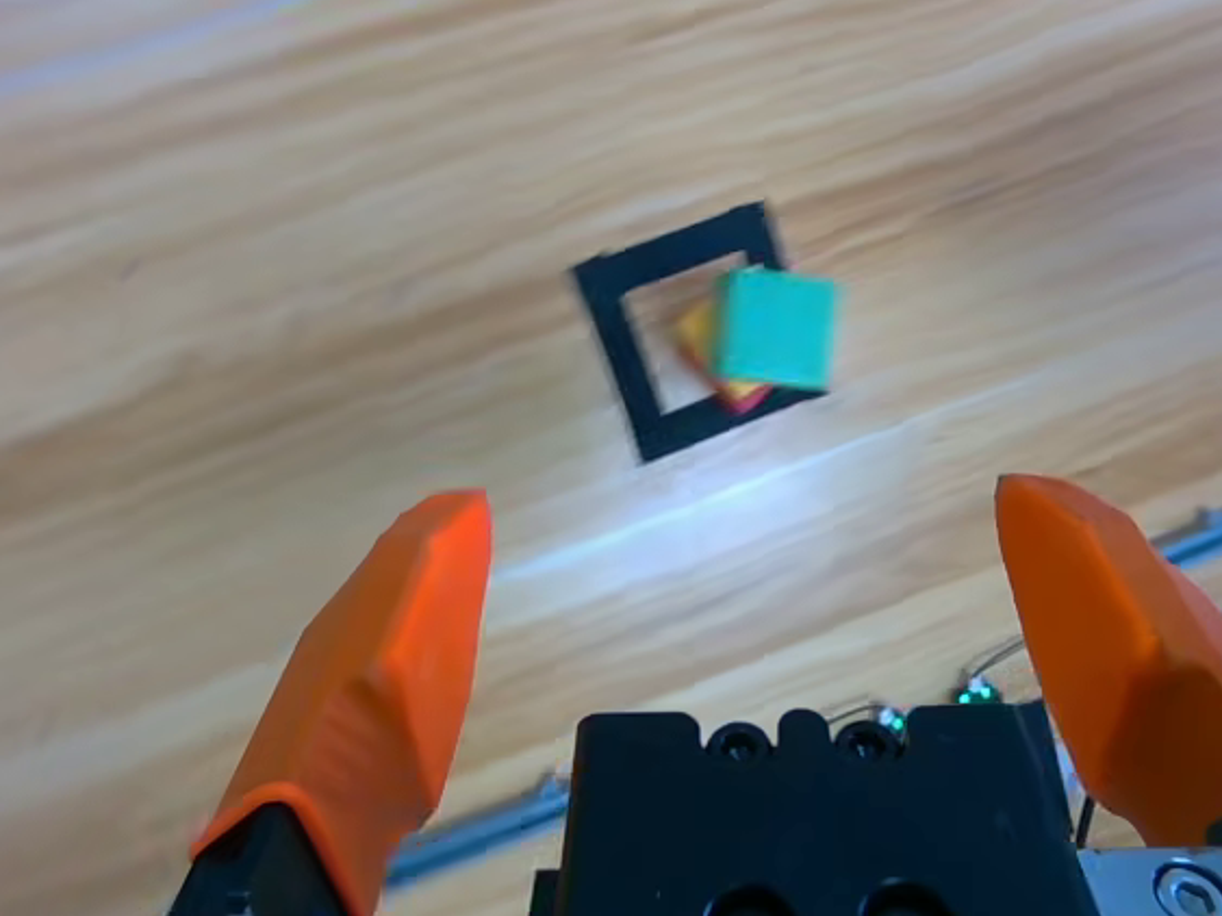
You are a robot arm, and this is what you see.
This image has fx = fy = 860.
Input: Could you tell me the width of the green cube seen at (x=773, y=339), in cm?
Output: 4.3 cm.
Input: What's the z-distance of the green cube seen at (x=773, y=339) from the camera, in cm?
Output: 31.3 cm.
